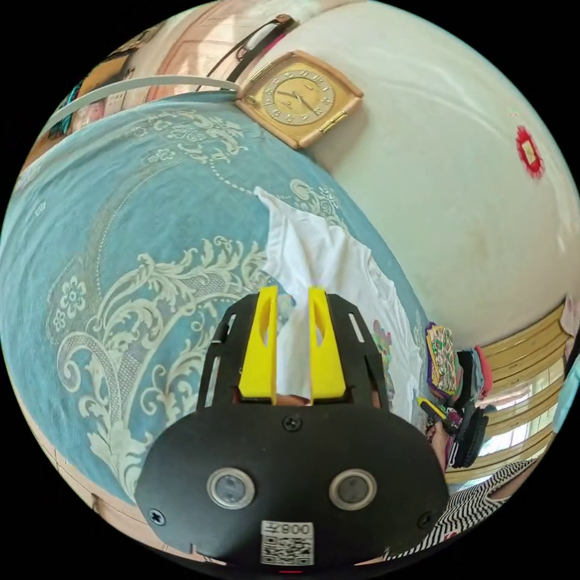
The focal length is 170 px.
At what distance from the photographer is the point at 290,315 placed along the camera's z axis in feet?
1.01

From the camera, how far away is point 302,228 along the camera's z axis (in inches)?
16.61

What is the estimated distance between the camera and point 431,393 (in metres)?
0.84

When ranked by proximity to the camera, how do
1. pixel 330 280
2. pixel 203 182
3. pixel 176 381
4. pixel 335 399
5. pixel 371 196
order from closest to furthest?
pixel 335 399 < pixel 176 381 < pixel 203 182 < pixel 330 280 < pixel 371 196

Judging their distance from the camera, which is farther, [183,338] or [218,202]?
[218,202]

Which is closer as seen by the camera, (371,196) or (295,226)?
(295,226)

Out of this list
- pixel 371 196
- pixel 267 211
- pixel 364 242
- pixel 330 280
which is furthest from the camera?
pixel 371 196

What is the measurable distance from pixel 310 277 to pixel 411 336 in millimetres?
759

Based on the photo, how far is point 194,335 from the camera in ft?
0.64

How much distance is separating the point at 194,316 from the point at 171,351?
2.14 inches

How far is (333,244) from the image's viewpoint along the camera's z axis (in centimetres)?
48.1

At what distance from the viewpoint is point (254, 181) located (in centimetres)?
36.9

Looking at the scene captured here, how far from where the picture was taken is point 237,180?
333mm

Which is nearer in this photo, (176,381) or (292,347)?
(176,381)

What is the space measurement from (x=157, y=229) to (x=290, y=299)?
0.842 ft

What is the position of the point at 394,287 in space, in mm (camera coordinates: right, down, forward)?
(481, -37, 713)

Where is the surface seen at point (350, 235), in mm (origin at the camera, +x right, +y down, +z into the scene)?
(225, -230, 603)

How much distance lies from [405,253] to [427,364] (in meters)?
0.78

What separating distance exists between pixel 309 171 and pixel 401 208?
55.4cm

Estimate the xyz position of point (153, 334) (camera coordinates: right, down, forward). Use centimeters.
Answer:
(-16.6, 4.6, 16.2)

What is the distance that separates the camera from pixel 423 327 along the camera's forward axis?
3.361 feet

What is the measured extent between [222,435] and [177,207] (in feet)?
1.04

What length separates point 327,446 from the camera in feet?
0.13
